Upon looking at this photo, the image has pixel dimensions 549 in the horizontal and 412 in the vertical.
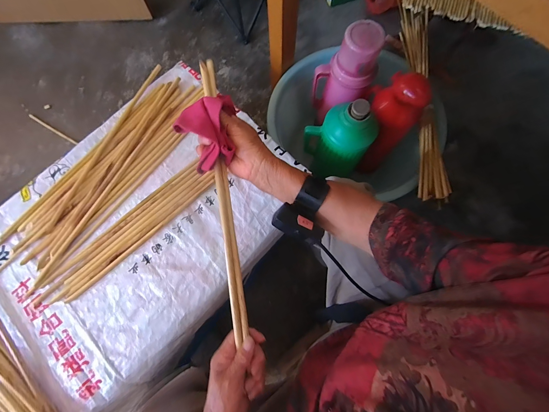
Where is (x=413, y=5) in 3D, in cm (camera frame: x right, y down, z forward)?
(34.5, -49.8, 63.1)

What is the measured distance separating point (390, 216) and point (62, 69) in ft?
4.069

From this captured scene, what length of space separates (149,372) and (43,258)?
307mm

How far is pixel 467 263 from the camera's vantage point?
224 millimetres

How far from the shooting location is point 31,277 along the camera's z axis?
50.3cm

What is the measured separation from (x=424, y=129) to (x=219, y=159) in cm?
52.9

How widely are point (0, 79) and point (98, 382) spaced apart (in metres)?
1.153

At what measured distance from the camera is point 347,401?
261 mm

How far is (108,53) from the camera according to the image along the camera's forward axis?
96.6cm

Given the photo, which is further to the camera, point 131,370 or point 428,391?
point 131,370

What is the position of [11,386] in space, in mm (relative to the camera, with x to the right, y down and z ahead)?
(-460, 315, 445)

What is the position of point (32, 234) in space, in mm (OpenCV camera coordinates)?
(-496, 59, 521)

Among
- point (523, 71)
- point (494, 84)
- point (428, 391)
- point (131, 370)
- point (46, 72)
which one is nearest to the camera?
point (428, 391)

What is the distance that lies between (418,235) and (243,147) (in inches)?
9.47

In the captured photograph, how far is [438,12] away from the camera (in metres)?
0.628

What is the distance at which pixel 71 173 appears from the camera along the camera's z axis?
0.549m

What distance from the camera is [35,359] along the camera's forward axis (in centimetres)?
46.7

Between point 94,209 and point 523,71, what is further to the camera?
point 523,71

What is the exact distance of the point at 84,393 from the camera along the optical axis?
1.487ft

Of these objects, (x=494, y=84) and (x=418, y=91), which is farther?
(x=494, y=84)

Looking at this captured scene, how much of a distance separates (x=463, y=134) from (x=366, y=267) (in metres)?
0.693

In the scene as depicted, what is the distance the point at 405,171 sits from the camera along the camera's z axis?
876 millimetres

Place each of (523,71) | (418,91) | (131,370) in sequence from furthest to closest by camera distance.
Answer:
1. (523,71)
2. (418,91)
3. (131,370)
